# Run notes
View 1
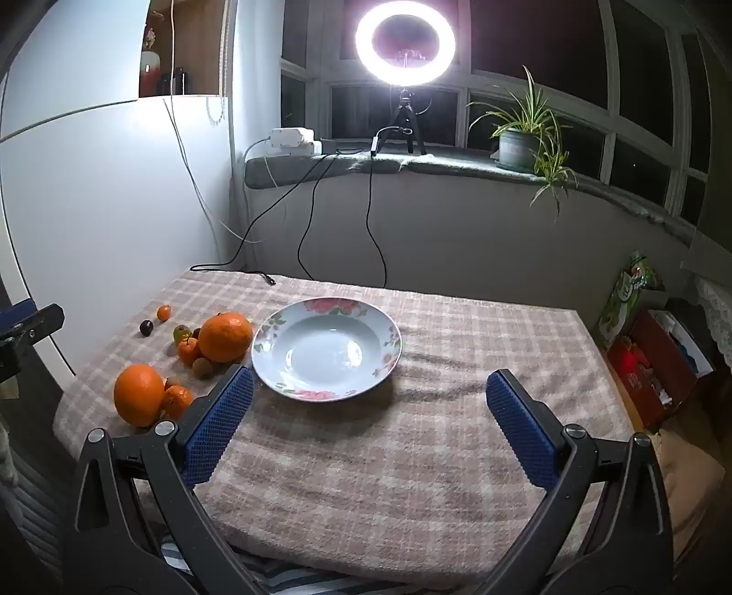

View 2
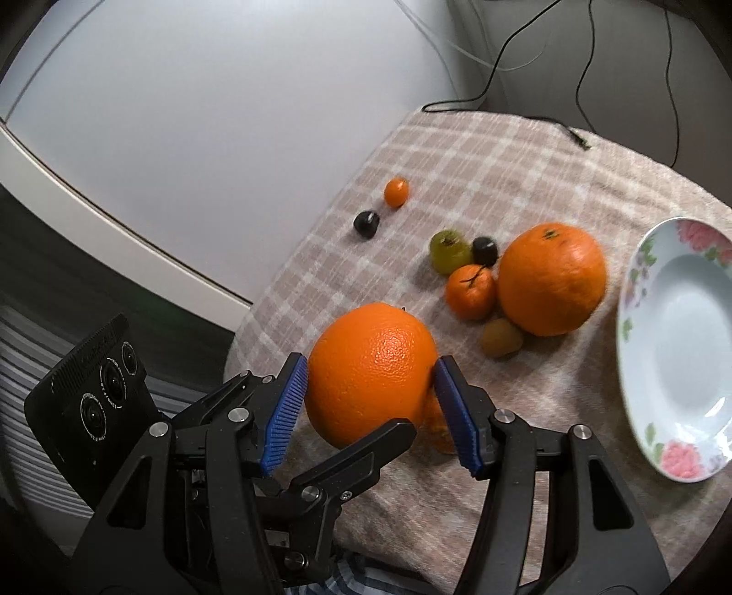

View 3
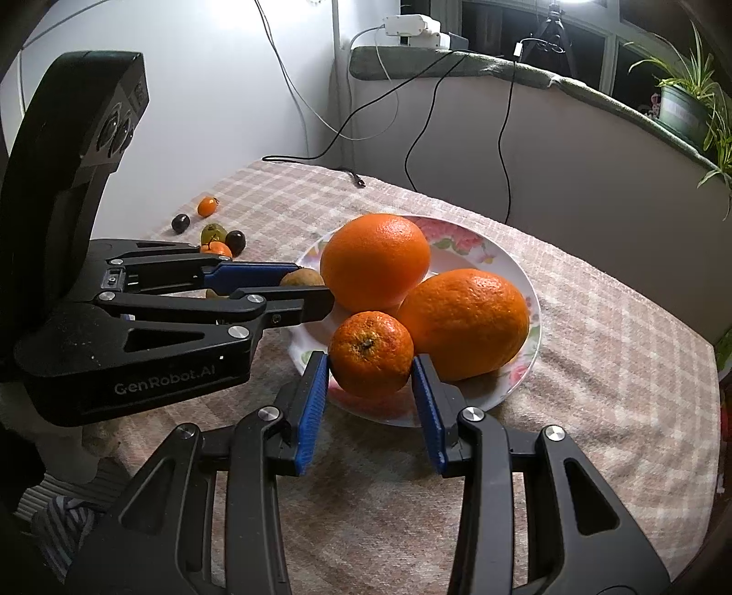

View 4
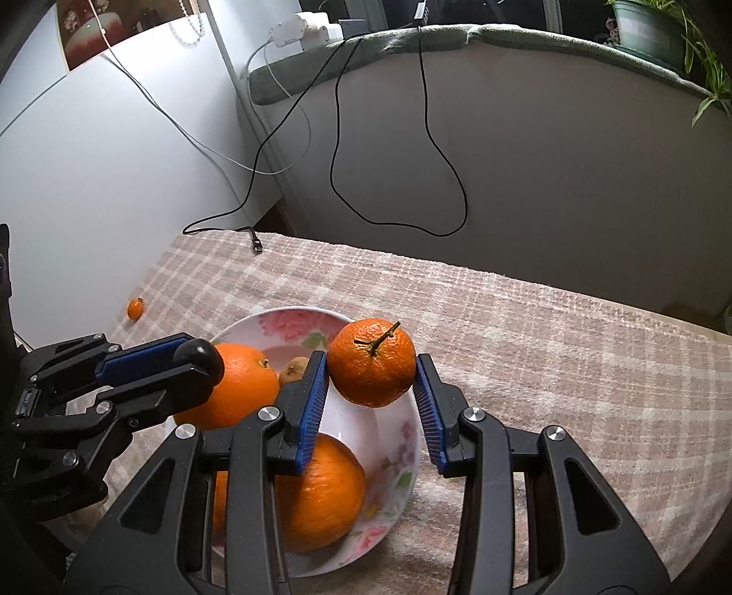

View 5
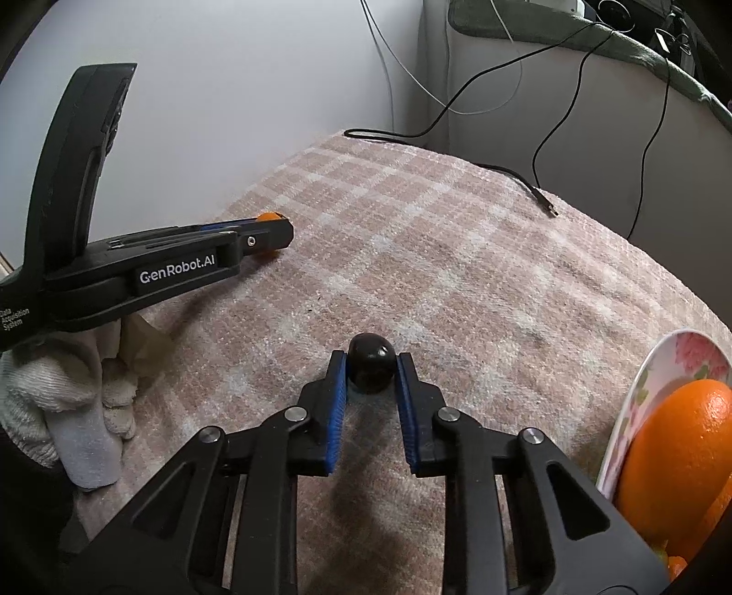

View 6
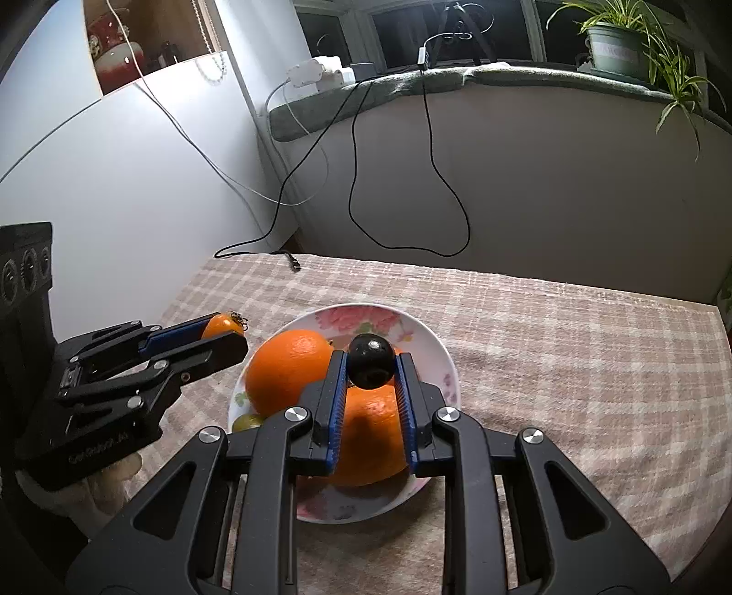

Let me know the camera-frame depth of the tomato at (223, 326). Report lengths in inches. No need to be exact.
5
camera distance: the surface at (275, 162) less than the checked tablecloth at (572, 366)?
no
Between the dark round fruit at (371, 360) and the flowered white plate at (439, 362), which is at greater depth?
flowered white plate
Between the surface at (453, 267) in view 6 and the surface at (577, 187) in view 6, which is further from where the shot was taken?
surface at (453, 267) in view 6
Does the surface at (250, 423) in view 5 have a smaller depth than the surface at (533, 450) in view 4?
no
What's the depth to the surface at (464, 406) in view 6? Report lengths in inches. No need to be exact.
7
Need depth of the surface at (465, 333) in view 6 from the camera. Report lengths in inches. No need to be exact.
9
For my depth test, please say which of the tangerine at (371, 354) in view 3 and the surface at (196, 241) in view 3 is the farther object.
surface at (196, 241) in view 3
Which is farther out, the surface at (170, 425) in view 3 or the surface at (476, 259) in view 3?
surface at (476, 259) in view 3
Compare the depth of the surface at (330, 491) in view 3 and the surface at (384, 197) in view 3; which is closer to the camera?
surface at (330, 491) in view 3
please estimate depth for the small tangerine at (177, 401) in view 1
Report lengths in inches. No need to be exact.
9
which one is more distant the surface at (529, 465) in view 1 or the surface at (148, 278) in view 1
surface at (148, 278) in view 1
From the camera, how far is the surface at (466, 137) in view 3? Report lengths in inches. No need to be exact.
19
